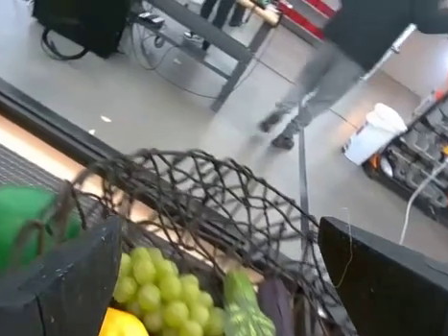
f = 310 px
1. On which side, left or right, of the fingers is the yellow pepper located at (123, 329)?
left
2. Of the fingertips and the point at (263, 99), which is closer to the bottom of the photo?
the fingertips
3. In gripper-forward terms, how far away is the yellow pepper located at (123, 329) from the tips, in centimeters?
6.0
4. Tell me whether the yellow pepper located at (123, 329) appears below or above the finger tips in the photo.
below
